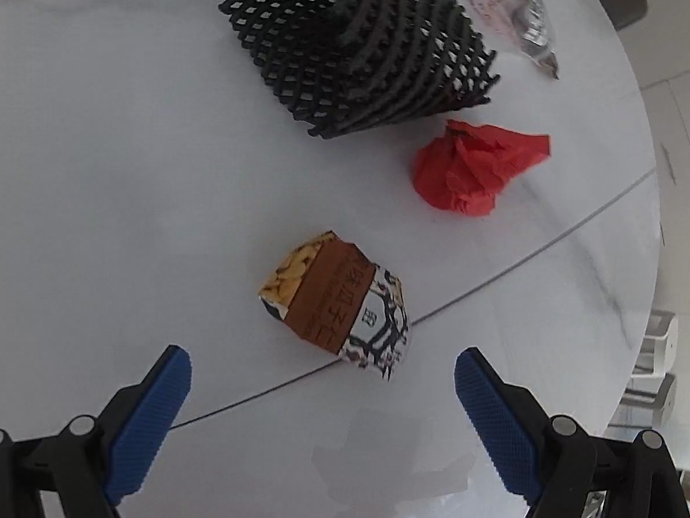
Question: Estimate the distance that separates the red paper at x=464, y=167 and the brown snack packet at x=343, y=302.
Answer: around 7.4 centimetres

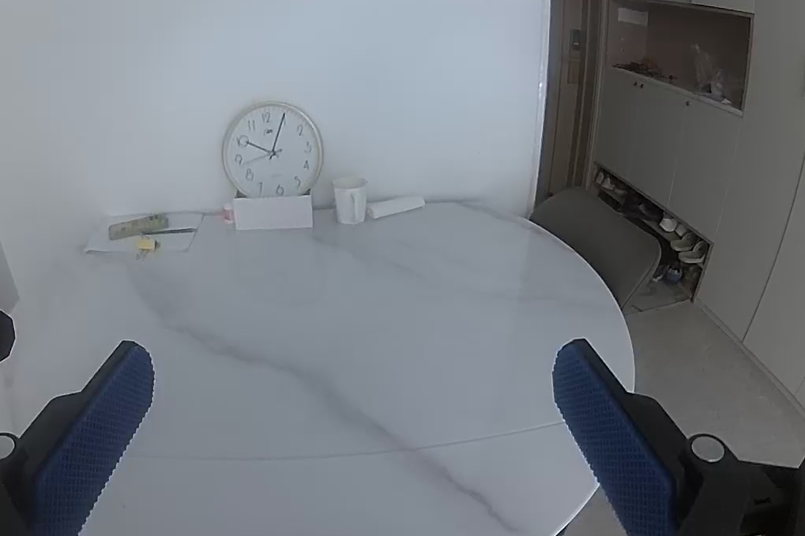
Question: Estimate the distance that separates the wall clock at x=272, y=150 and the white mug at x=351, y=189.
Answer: around 22.2 centimetres

